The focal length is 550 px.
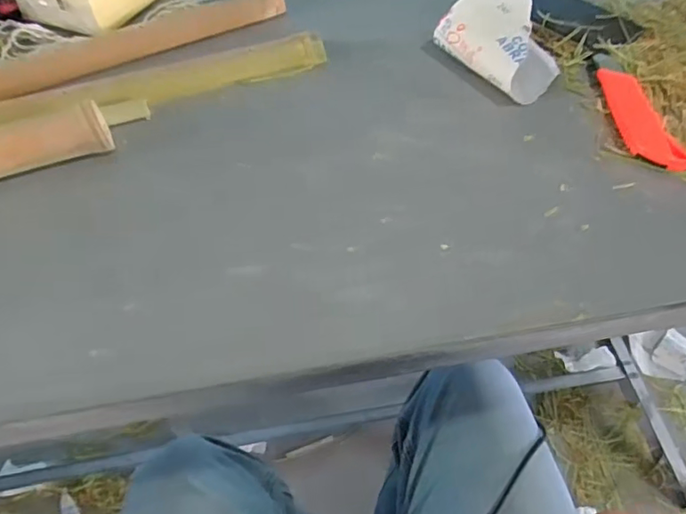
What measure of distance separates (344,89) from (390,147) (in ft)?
0.247

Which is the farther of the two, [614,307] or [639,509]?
[639,509]

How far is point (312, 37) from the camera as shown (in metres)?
0.501

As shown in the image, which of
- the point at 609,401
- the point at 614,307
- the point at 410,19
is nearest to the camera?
the point at 614,307

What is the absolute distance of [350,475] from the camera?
103.6cm

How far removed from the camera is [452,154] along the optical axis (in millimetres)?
418

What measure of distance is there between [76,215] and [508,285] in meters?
0.281

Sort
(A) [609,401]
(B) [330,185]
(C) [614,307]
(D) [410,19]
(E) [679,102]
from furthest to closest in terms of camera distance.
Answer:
(A) [609,401], (D) [410,19], (E) [679,102], (B) [330,185], (C) [614,307]

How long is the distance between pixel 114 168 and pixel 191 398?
2.536 feet

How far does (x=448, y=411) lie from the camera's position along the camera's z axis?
611 millimetres

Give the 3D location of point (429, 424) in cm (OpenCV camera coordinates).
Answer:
(10.1, 19.3, 62.3)

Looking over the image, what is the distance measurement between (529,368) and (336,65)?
0.929m

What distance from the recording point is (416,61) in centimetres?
49.6

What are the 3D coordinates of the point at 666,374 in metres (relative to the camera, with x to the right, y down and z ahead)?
(0.741, 0.269, 1.177)

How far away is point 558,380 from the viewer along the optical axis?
1.163 meters

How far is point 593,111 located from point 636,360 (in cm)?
95.2

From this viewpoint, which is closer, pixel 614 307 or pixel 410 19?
pixel 614 307

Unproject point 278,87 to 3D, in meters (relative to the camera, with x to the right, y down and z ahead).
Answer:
(-0.049, -0.138, 0.466)

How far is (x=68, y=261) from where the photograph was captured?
358 millimetres

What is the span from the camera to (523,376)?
1.189 m

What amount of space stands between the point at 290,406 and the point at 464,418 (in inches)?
23.83

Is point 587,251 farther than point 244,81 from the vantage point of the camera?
No

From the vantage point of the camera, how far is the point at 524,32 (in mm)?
445
